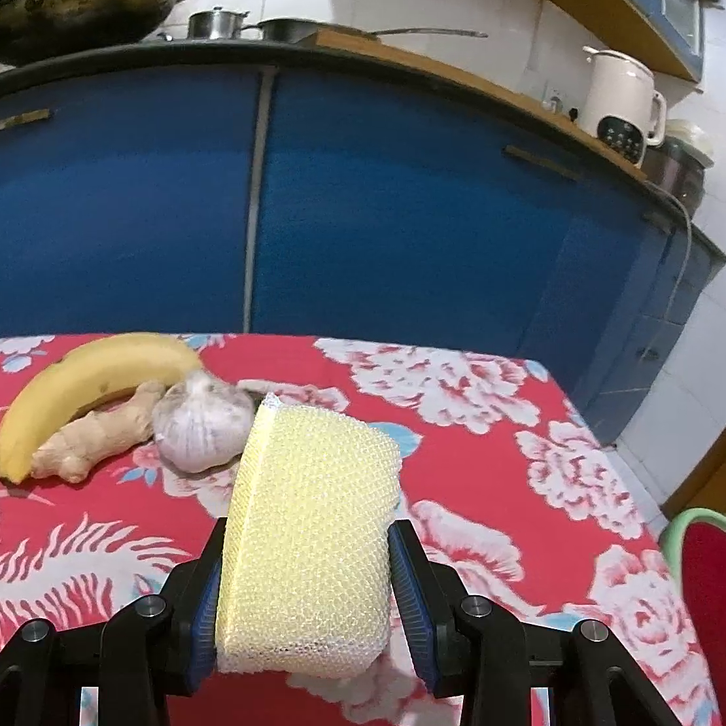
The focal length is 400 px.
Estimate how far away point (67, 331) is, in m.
0.390
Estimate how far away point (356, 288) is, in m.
0.475
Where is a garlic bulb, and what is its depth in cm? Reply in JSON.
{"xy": [205, 418], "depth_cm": 18.7}
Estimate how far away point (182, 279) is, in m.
0.402
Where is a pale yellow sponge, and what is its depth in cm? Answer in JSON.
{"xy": [303, 598], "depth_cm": 9.6}
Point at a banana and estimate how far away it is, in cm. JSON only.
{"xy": [99, 371], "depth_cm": 21.2}
